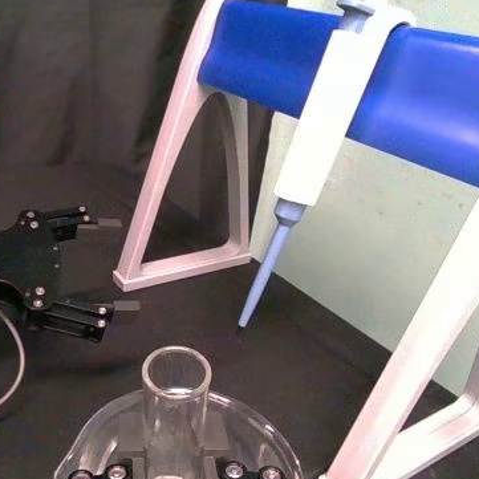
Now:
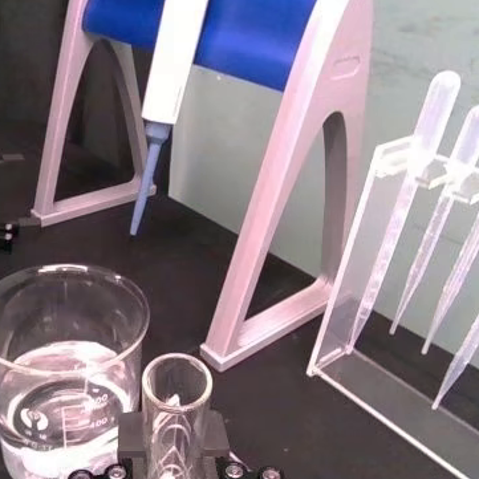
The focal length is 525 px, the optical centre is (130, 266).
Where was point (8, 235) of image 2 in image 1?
[101, 321]
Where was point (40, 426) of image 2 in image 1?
out of view
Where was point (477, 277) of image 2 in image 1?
out of view
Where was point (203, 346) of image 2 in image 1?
out of view
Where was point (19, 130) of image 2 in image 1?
[100, 174]
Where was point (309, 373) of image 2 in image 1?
out of view
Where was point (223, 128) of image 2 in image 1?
hidden
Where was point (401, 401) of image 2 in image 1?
out of view
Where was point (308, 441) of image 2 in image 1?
out of view
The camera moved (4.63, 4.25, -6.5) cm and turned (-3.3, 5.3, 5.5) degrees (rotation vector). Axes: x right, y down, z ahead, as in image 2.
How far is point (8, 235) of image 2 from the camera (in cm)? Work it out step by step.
Same point in image 1: (101, 321)
Lens distortion: small
Without the rotation = (101, 321) rotated by (3.3, -5.3, -5.5) degrees = (56, 296)
Parallax in y = 296 - 235 = 61 px
Pixels from centre = 296 - 266 = 30 px
Depth = (focal length · move down - pixels from centre · move ahead) / parallax = (525 · 4.25 - 30 · (-6.5)) / 61 = (2231.25 - (-195)) / 61 = 2426.25 / 61 = 39.8 cm
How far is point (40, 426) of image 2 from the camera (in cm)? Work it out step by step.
Same point in image 1: out of view, so can't triangulate
Estimated depth ≈ 27.3 cm
